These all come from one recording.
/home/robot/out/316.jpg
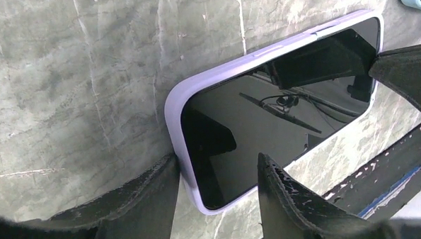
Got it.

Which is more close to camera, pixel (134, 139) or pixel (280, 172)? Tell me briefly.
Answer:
Pixel (280, 172) is in front.
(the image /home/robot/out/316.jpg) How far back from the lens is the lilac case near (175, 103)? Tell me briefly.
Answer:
It's 0.131 m away.
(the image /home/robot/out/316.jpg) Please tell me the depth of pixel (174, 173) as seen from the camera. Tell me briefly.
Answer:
The camera is 0.135 m from pixel (174, 173).
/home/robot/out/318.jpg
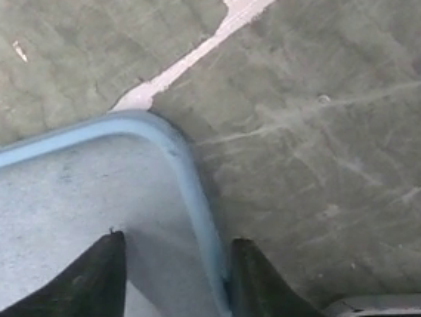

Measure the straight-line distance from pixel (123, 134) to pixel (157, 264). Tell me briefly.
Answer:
0.033 m or so.
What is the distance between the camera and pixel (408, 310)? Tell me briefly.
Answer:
About 0.148 m.
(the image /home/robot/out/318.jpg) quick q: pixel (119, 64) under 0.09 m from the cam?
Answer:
No
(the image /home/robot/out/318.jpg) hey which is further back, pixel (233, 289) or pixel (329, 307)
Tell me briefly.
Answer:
It's pixel (329, 307).
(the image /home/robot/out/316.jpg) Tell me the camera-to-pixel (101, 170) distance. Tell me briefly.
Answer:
Its depth is about 0.136 m.
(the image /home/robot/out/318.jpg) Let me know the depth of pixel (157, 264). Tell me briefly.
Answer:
Pixel (157, 264) sits about 0.156 m away.
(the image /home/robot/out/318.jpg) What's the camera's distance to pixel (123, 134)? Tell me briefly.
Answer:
I'd say 0.148 m.
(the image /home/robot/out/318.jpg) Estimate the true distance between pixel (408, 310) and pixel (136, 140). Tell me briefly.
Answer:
Around 0.074 m, point to point.
